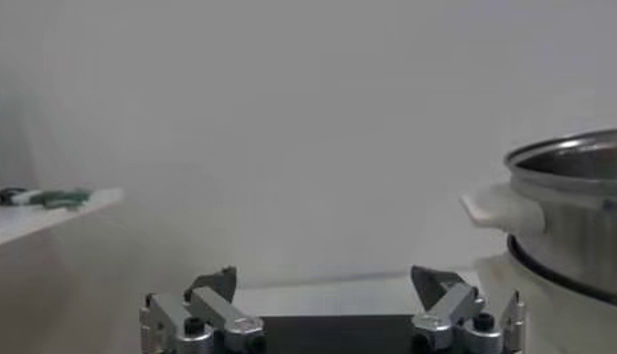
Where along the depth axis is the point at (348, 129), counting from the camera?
685 mm

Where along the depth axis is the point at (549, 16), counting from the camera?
618 mm

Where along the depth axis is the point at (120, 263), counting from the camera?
780 mm

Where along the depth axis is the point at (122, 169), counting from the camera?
747 mm

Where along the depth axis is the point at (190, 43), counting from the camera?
694 mm

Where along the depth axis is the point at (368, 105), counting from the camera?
674 mm

